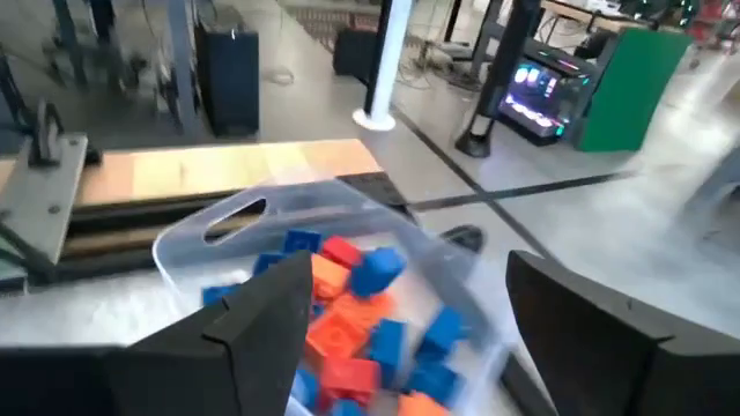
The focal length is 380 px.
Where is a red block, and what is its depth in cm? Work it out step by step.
Position in the image: (350, 374)
Edges: (319, 383), (378, 383)
Size in pixels = 378 - 319 = 59 px
Real size ~ 3.3 cm
Distance from the camera = focal length * real size / size in pixels = 380 * 3.3 / 59 = 21.3 cm
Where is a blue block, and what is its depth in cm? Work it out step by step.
Position in the image: (382, 266)
Edges: (353, 292), (394, 251)
Size in pixels = sqrt((394 - 353)**2 + (292 - 251)**2) = 58 px
Real size ~ 4.1 cm
Distance from the camera = focal length * real size / size in pixels = 380 * 4.1 / 58 = 26.9 cm
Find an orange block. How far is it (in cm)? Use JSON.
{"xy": [330, 273], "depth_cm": 26.7}
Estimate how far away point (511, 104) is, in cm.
271.7
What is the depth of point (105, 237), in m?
0.302
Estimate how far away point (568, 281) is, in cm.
8.3
